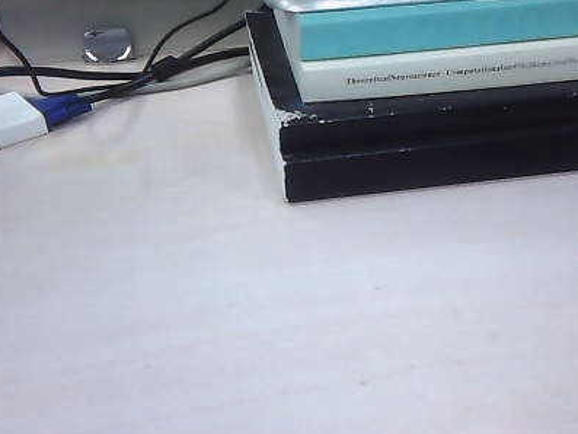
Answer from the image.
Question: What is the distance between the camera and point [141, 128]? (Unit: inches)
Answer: about 11.9 inches

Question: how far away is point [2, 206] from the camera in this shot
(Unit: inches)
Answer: about 10.1 inches

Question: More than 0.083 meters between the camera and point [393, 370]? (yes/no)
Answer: yes

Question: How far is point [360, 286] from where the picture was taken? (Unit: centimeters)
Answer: about 21.5 centimeters

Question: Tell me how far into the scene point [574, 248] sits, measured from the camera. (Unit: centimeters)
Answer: about 22.5 centimeters

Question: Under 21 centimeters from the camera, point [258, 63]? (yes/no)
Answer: no

